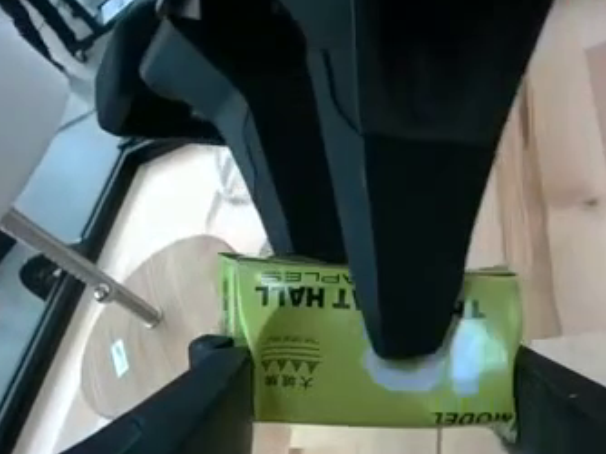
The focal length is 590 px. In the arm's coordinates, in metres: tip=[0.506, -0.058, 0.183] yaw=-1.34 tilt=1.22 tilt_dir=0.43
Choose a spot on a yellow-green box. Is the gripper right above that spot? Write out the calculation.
Yellow-green box: pixel (365, 344)
Where the gripper would land: (378, 367)
Error right in the picture ≈ 0.002 m
Error up in the picture ≈ -0.003 m
Picture right, in the arm's axes = (cos(yaw), sin(yaw)) = (cos(-1.34), sin(-1.34)) = (0.229, -0.973)
Picture up, in the arm's axes = (-sin(yaw), cos(yaw)) = (0.973, 0.229)
Move = error right × picture right + error up × picture up = 0.002 × (0.229, -0.973) + (-0.003) × (0.973, 0.229) = (-0.002, -0.003) m
New position = tip + move = (0.506, -0.058) + (-0.002, -0.003) = (0.504, -0.061) m
Length of the move = √((-0.002)² + (-0.003)²) = 0.004 m
Lined up (within 0.02 m)? 0.004 < 0.02, so yes
